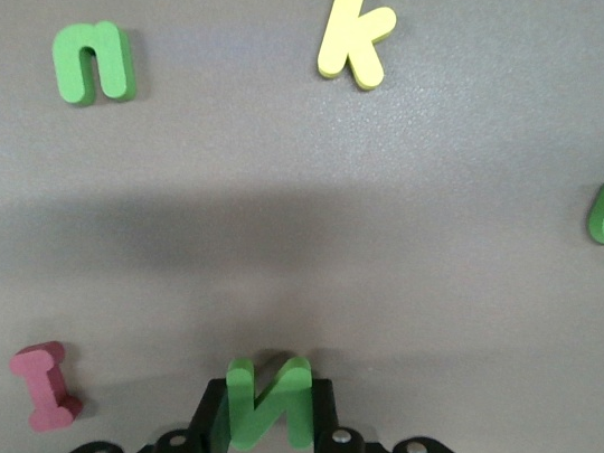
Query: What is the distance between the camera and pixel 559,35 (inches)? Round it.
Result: around 6 in
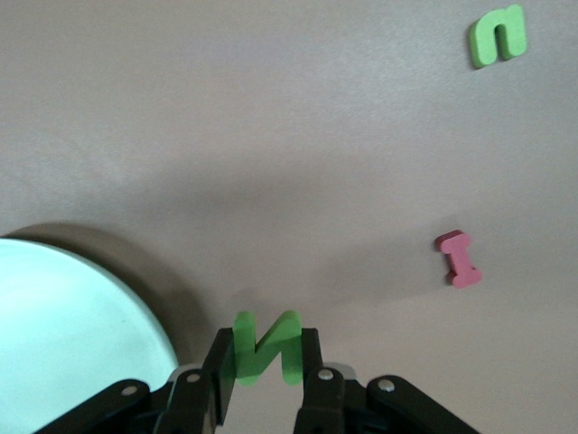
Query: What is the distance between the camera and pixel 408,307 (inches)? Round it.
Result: around 9 in
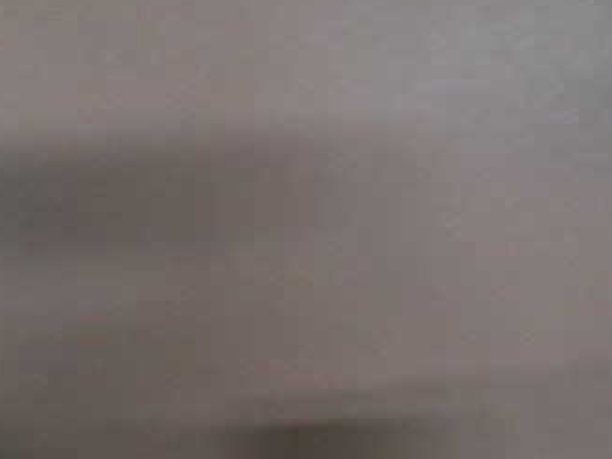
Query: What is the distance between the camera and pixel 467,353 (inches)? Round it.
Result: around 8 in
